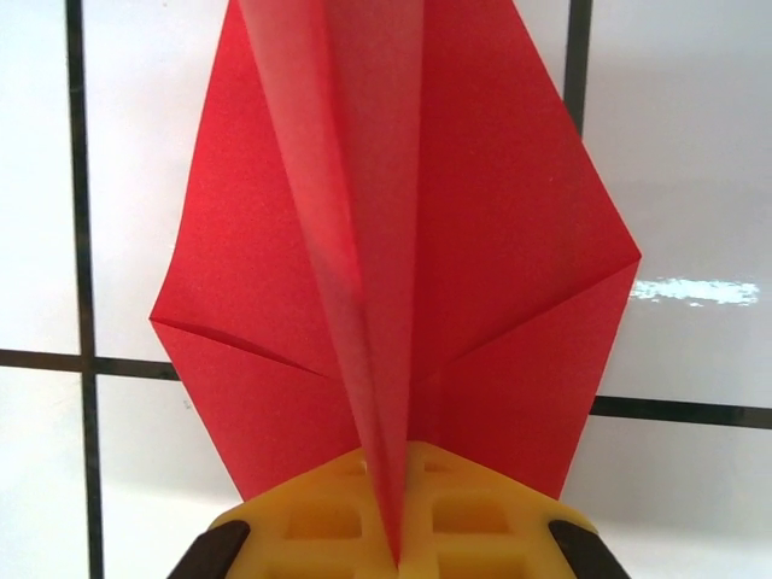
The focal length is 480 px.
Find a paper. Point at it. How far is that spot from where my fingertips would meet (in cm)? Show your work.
Where the fingertips would meet: at (396, 470), depth ≈ 9.3 cm
Paper: at (405, 258), depth ≈ 8.7 cm
Forward = object depth − fingertip depth = 8.7 − 9.3 = -0.6 cm
Right of the fingertips ≈ 0.2 cm
Down from the fingertips ≈ -4.1 cm
Distance = √(forward² + right² + down²) = √((-0.6)² + 0.2² + (-4.1)²) = 4.1 cm
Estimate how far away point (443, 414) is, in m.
0.09
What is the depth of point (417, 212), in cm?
8.7
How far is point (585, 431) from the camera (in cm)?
9.2
